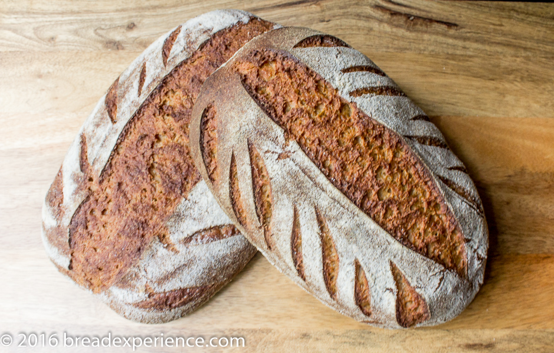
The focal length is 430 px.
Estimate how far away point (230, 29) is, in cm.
36.8
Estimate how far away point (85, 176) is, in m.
0.360
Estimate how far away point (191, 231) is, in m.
0.356
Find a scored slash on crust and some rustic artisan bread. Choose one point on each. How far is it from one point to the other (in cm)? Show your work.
Scored slash on crust: pixel (262, 192), depth ≈ 32.9 cm
Rustic artisan bread: pixel (148, 182), depth ≈ 35.1 cm
Gap in the image plane ≈ 9.4 cm
Depth gap = 35.1 - 32.9 = 2.2 cm
Distance = √(gap in the image plane² + depth gap²) = √(9.4² + 2.2²) = 9.7 cm
